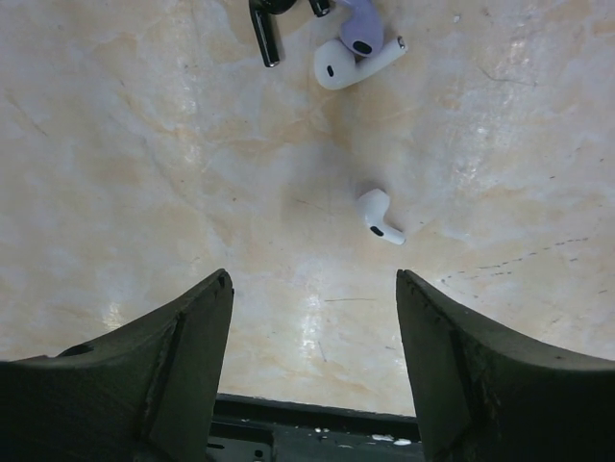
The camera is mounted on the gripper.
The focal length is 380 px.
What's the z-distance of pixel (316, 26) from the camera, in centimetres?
13.5 cm
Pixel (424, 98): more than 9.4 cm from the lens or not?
Yes
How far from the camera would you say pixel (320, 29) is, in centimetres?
13.5 cm
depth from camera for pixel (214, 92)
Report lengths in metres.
0.151 m
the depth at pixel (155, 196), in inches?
7.1 in
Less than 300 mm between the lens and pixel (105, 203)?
Yes
